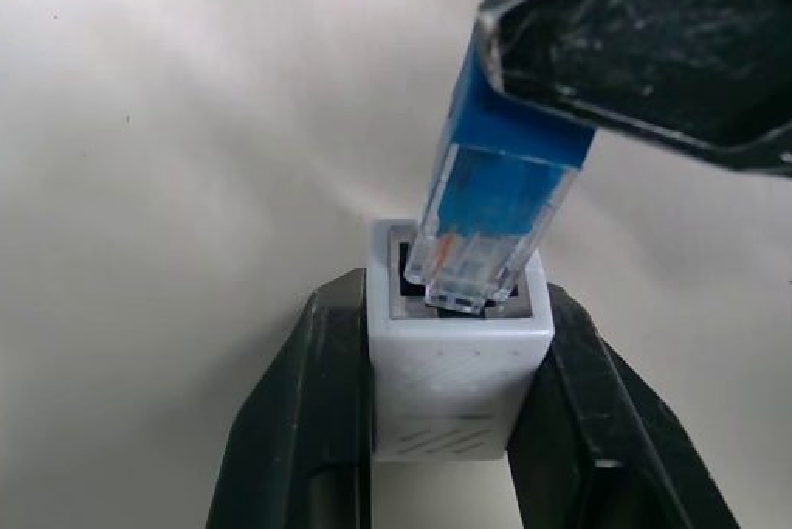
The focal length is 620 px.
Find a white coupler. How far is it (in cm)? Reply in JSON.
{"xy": [456, 365], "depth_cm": 7.3}
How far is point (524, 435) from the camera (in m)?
0.078
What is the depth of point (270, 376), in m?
0.069
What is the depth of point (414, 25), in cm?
12.8
